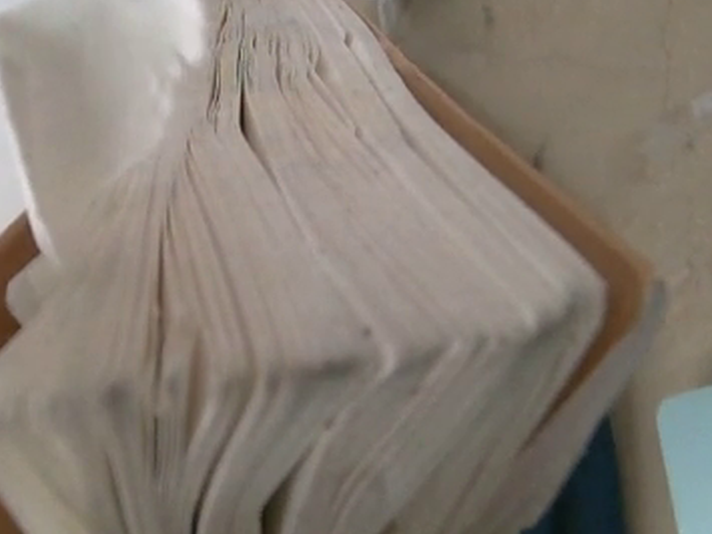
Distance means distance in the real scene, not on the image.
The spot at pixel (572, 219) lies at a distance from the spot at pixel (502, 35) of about 344 mm.
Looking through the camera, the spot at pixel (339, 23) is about 81 mm away.
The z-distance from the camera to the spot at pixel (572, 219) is 64 mm.
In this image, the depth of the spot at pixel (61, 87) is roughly 73 mm.
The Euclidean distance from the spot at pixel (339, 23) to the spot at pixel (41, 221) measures 36 mm.
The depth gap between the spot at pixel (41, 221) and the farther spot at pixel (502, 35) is 323 mm.
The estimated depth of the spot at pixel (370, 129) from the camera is 69 mm.
